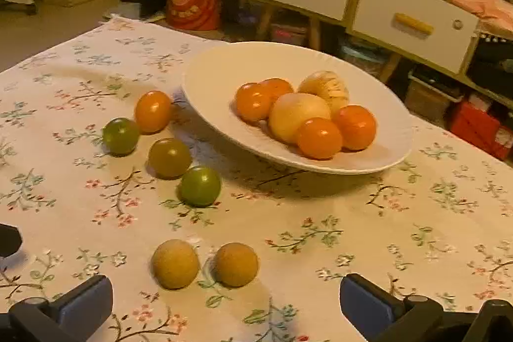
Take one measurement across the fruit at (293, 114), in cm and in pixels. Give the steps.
Real size ≈ 4.7 cm
Edge pixels: (270, 130), (319, 98)
Size in the image = √((319 − 270)² + (130 − 98)²) = 59 px
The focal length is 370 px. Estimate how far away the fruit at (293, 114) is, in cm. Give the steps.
Distance from the camera = focal length × real size ÷ size in the image = 370 × 4.7 ÷ 59 = 29.5 cm
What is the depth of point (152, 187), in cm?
26.3
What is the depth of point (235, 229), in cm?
24.5
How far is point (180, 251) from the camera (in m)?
0.20
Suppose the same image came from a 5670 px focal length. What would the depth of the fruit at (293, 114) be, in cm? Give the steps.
Distance from the camera = focal length × real size ÷ size in the image = 5670 × 4.7 ÷ 59 = 451.7 cm
